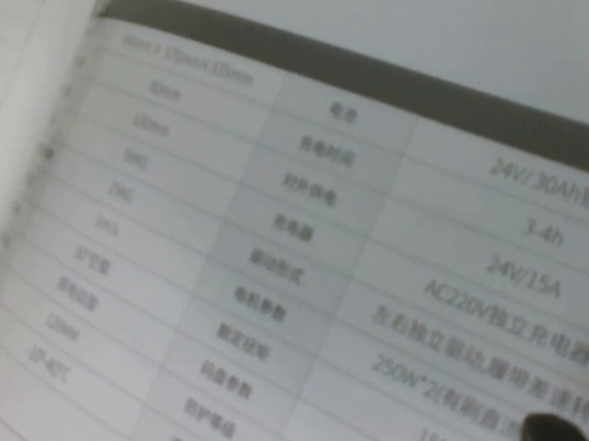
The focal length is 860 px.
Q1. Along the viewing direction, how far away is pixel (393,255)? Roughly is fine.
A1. about 6 in

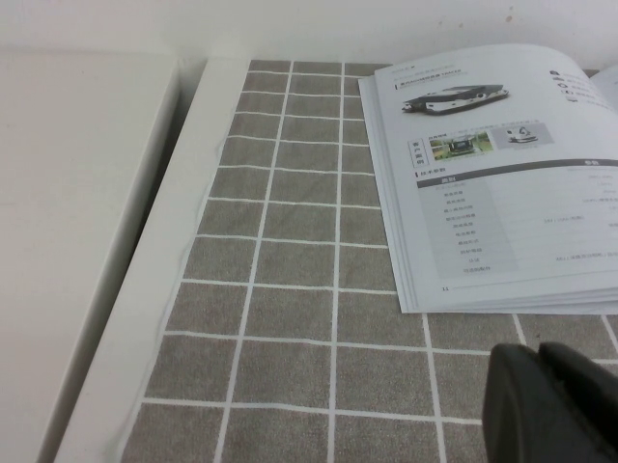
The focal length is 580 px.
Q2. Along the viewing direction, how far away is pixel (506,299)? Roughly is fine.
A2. about 13 in

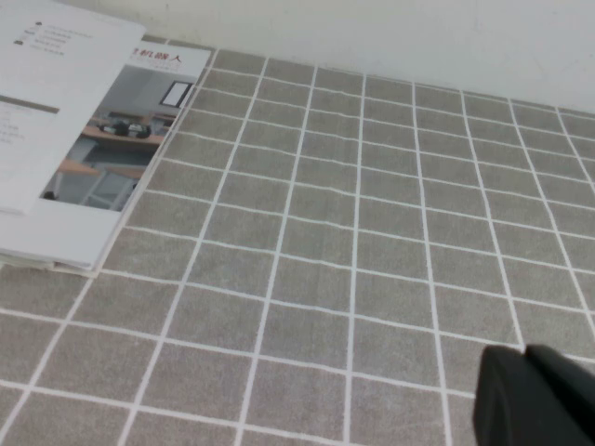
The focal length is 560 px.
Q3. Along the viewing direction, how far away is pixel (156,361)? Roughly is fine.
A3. about 11 in

